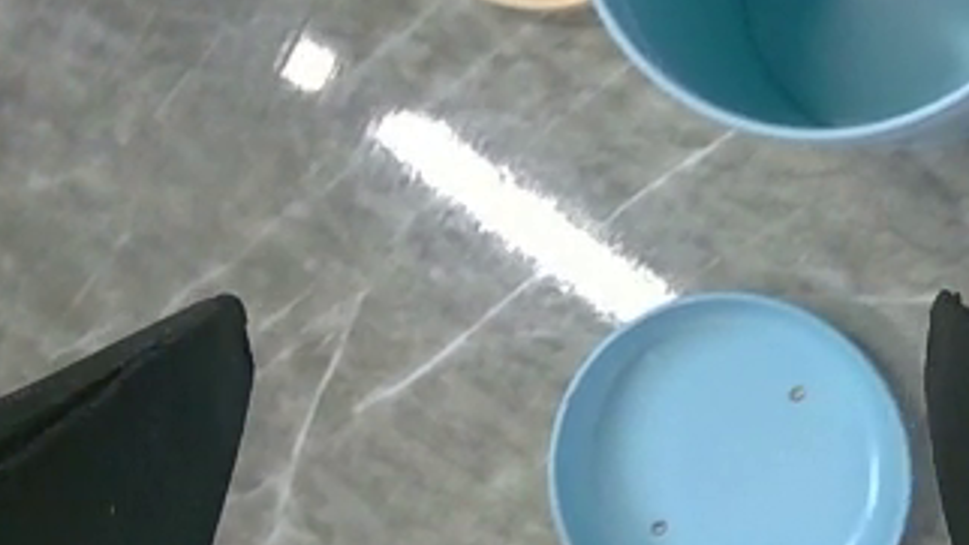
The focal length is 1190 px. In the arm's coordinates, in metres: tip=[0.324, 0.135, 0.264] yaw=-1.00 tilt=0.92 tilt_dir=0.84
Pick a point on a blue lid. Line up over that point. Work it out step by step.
Blue lid: at (729, 441)
Where the gripper would land: (877, 236)
Offset right in the image ≈ -0.046 m
Offset up in the image ≈ -0.068 m
Image right, in the arm's axes = (cos(yaw), sin(yaw)) = (cos(-1.00), sin(-1.00)) = (0.540, -0.841)
Image up, in the arm's axes = (-sin(yaw), cos(yaw)) = (0.841, 0.540)
Move = offset right · image right + offset up · image up = -0.046 · (0.540, -0.841) + (-0.068) · (0.841, 0.540) = (-0.082, 0.002) m
Target = tip + move = (0.324, 0.135) + (-0.082, 0.002) = (0.242, 0.137) m
Distance to move = √((-0.082)² + 0.002²) = 0.082 m
Lined up already (within 0.02 m)? 0.082 ≥ 0.02, so no
